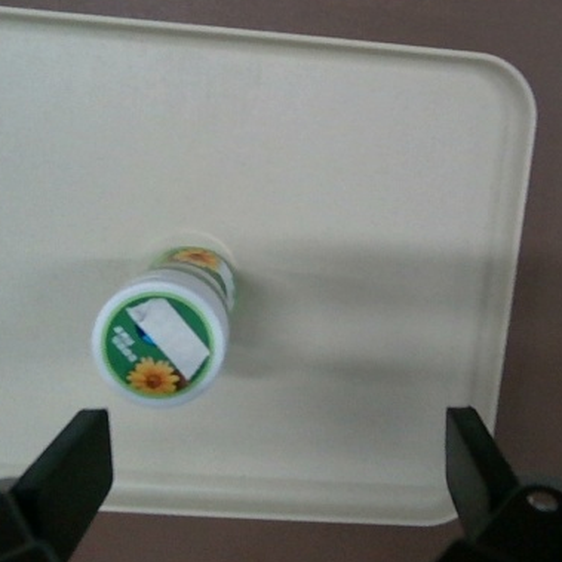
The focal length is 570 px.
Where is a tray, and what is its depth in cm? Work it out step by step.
Location: (24, 151)
Endpoints: (163, 511), (186, 27)
Span in the image = √((186 − 163)² + (511 − 27)²) = 485 px
Real span ≈ 27.3 cm
Distance from the camera = focal length × real span / span in the image = 570 × 27.3 / 485 = 32.1 cm
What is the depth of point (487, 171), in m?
0.316
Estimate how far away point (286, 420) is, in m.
0.329
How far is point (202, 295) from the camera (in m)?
0.236
